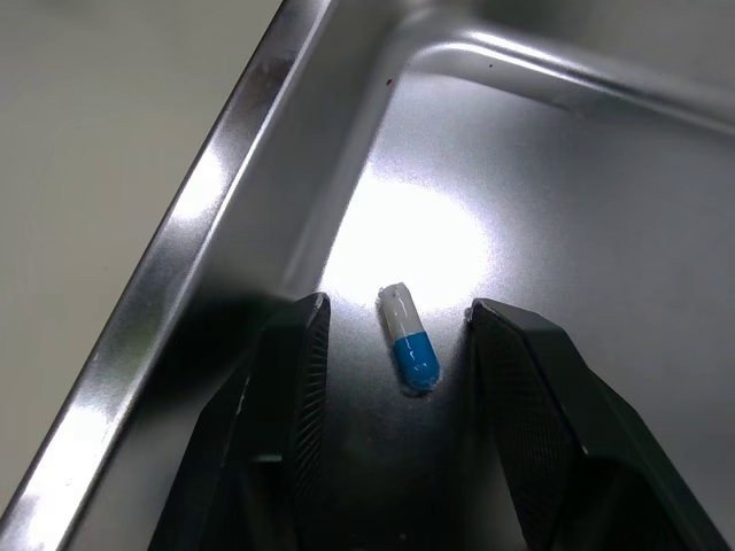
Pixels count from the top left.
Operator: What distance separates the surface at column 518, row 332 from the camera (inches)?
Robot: 3.2 inches
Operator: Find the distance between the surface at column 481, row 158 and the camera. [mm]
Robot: 124 millimetres
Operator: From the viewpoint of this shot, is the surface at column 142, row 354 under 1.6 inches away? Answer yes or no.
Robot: no
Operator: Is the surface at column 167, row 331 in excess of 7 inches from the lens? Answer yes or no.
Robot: no
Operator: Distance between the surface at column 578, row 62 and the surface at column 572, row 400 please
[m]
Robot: 0.108 metres
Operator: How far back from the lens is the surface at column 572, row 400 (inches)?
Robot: 2.5 inches
